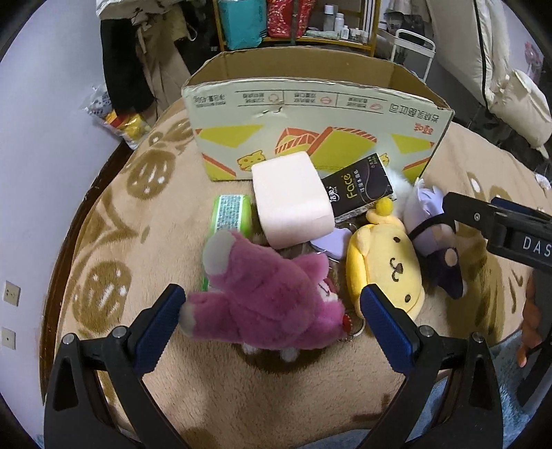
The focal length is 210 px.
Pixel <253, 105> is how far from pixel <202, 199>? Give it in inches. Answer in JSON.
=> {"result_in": 4.6}
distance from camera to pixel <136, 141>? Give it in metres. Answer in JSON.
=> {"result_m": 0.827}
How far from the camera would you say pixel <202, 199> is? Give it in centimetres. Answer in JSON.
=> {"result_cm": 22.2}
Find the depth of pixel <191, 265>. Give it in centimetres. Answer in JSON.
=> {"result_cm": 18.8}
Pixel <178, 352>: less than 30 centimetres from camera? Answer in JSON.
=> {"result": true}
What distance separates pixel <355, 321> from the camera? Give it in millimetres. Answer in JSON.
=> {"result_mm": 159}
